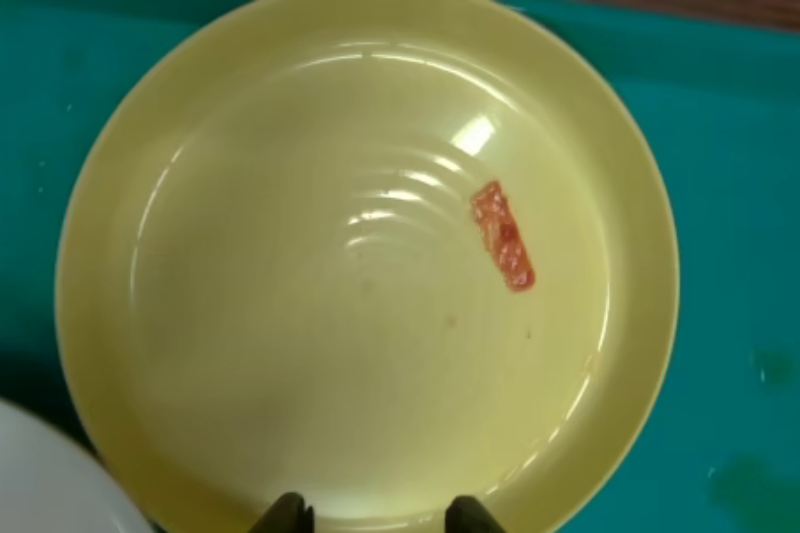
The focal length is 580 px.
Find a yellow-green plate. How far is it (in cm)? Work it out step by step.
Location: (341, 318)
Edge pixels: (55, 298), (677, 298)
Size in the image = 677 - 55 = 622 px
Real size ≈ 19.1 cm
Depth = focal length · real size / size in the image = 580 · 19.1 / 622 = 17.8 cm
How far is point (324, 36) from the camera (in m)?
0.165
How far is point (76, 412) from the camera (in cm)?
17.2
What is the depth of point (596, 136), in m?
0.175
